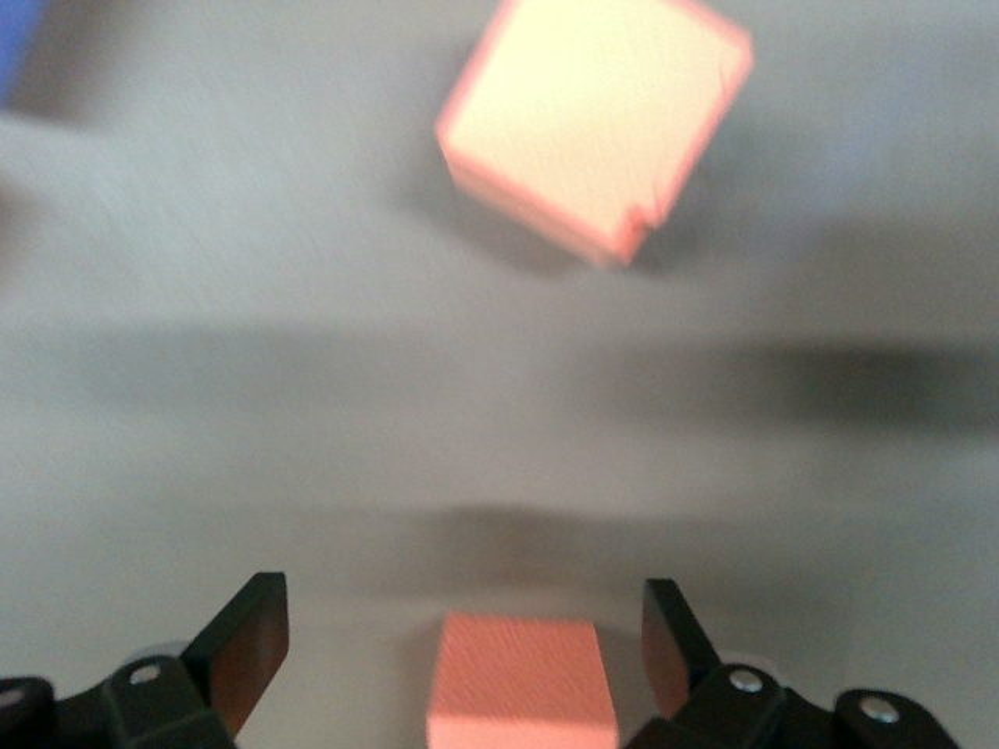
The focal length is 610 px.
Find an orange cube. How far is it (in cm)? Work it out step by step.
Pixel: (519, 684)
Edges: (433, 681), (607, 681)
Apparent size = 607 - 433 = 174 px
True size ≈ 6.2 cm
Depth = focal length · true size / apparent size = 610 · 6.2 / 174 = 21.7 cm
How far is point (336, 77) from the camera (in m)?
0.208
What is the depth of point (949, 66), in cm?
20.4
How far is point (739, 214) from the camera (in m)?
0.214
